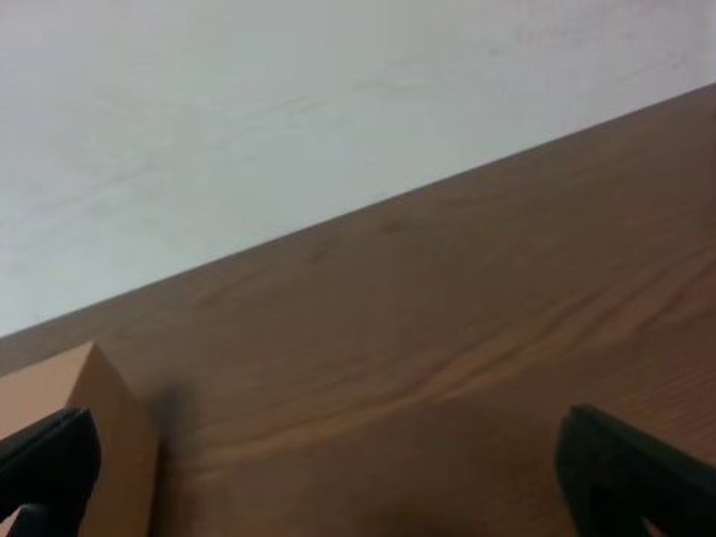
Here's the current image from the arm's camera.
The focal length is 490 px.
I'd like the distance from the camera to the spot at [211, 64]. Use cm. Round it.

52 centimeters

From the camera, how far is the spot at [355, 130], in cm? Round it.

59 centimeters

Let me know the depth of the spot at [586, 351]. Use cm. Round it.

33 centimeters

